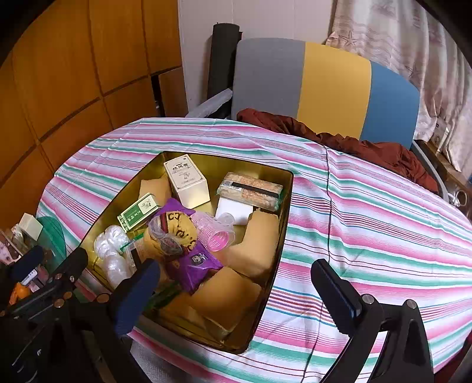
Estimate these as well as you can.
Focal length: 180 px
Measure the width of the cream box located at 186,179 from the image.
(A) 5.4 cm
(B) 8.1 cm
(A)

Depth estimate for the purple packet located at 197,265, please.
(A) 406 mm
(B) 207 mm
(B)

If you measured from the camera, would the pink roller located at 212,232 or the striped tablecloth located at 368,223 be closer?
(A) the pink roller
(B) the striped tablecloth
(A)

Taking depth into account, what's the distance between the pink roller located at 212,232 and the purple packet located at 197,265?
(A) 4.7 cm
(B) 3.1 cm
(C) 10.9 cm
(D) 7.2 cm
(A)

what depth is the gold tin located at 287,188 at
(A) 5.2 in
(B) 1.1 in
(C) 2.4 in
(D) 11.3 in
(D)

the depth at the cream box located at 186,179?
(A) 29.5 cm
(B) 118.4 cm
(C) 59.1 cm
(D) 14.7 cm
(A)

